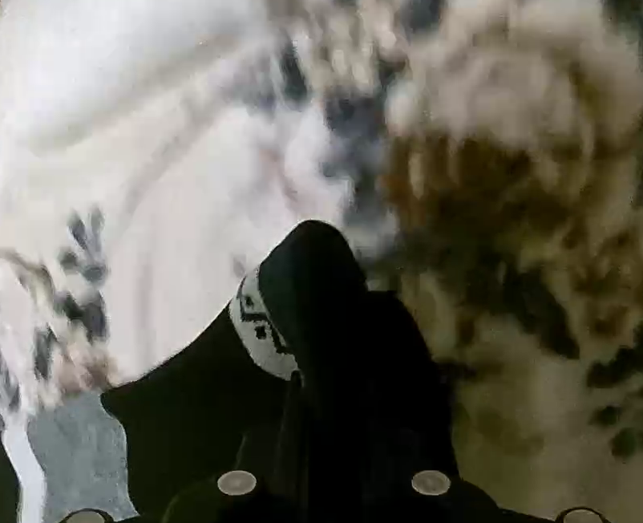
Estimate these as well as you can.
Next: the spot at (256, 23) or the spot at pixel (305, 291), which is closer to the camera?
The spot at pixel (305, 291).
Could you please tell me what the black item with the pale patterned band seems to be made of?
It seems to be made of fabric.
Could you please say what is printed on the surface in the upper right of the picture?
A large brownish flower
Please report the distance between the lens and the spot at (588, 257). (in mm)
149 mm.
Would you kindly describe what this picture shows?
A black item with a pale patterned band is seen close up against a whitish cloth printed with brown and grey-blue flowers, with a grey patch at the lower left and some pale round dots along the bottom.
